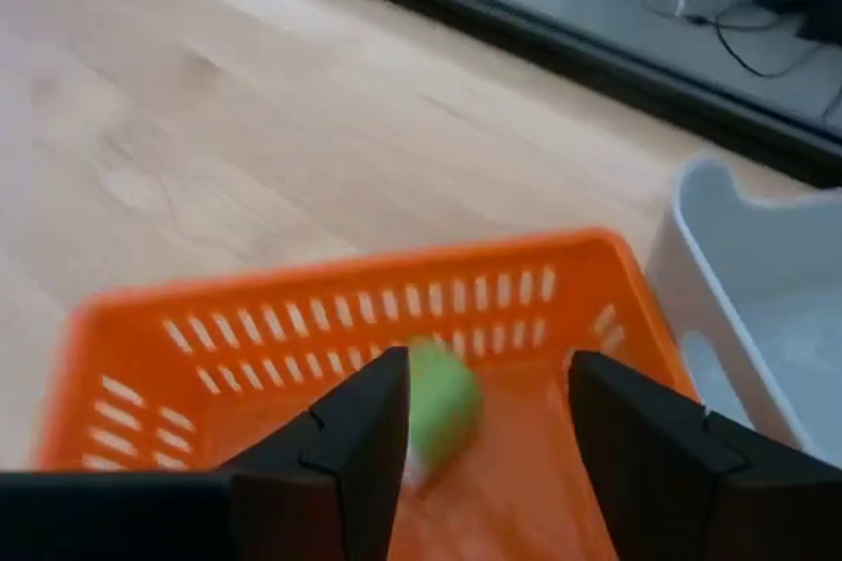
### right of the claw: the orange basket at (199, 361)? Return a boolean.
false

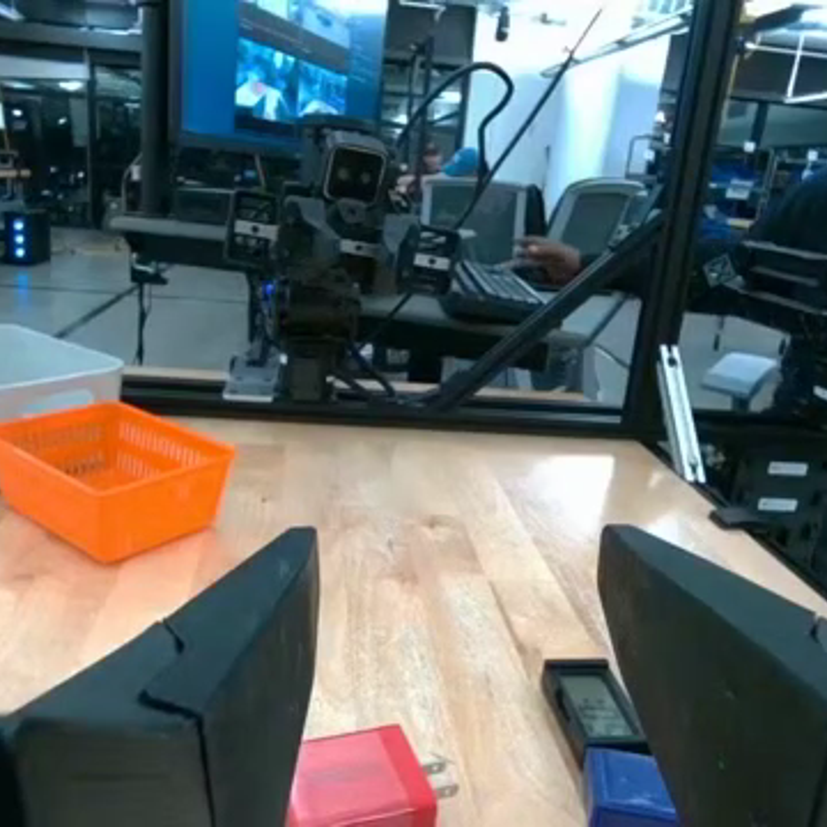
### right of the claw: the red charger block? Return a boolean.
false

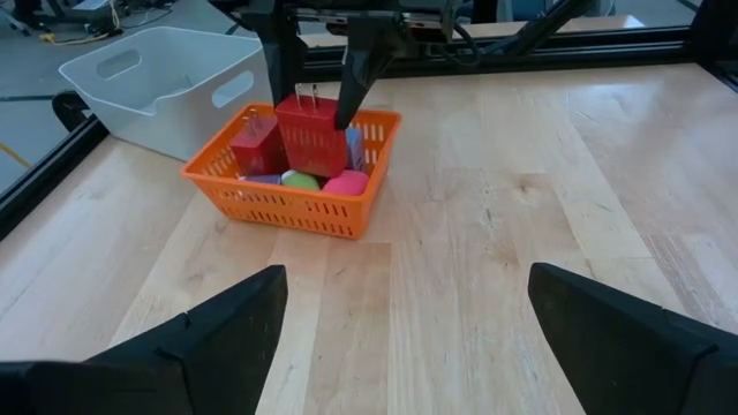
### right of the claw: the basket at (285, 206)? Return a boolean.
false

